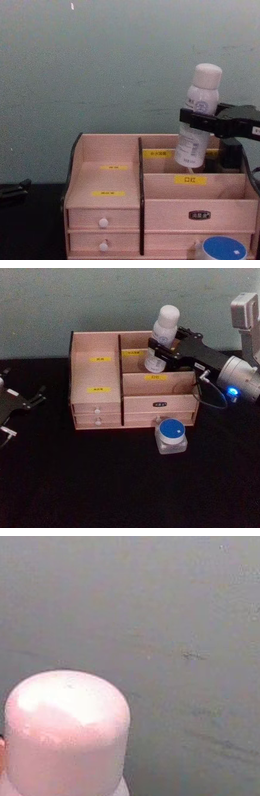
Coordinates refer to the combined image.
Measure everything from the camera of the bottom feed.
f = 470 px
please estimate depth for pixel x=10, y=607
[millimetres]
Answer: About 485 millimetres
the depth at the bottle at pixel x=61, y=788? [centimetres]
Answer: About 11.4 centimetres
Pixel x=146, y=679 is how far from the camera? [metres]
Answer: About 0.402 metres
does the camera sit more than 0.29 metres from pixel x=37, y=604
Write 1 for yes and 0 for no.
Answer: 1
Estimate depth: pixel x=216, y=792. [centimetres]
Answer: About 38.2 centimetres
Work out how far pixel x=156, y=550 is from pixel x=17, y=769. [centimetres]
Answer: About 28.4 centimetres
